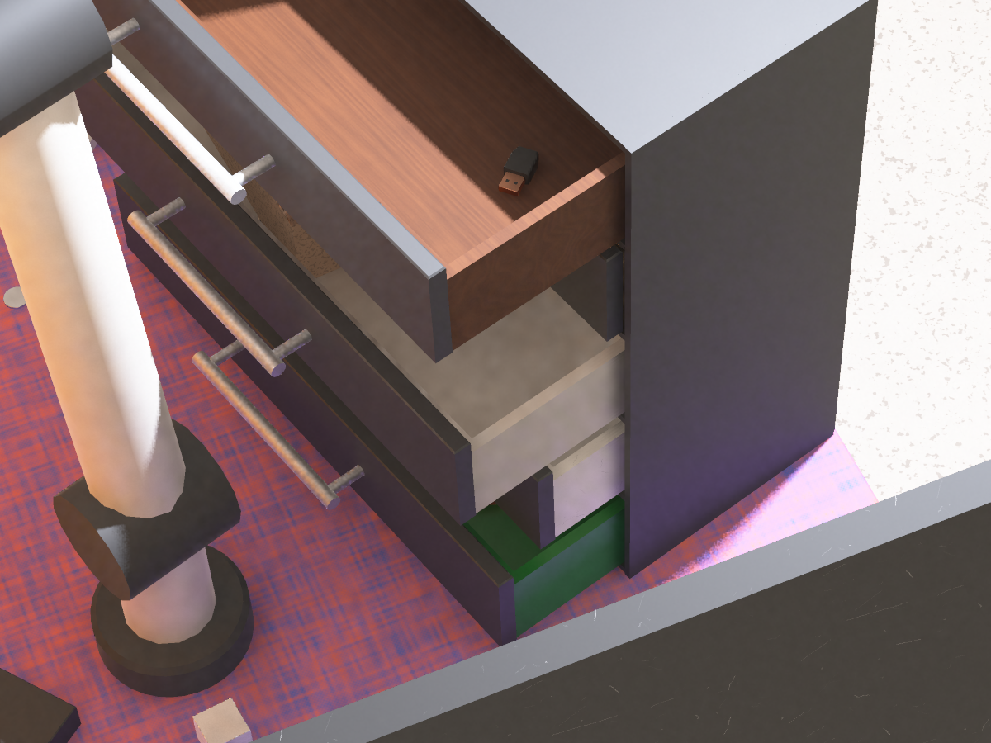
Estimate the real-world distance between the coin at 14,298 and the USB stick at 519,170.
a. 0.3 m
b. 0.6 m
b.
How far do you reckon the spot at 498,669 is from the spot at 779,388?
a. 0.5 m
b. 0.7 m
b.
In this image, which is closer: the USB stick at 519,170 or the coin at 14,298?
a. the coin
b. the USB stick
b.
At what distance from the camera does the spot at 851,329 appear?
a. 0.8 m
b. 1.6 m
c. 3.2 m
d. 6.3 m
c.
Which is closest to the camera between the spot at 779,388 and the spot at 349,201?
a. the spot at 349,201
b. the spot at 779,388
a.
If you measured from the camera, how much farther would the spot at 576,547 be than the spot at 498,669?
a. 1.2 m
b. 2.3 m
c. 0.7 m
c.
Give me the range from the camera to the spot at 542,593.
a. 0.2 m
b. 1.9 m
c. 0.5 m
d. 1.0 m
b.
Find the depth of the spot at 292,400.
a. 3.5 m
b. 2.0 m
b.
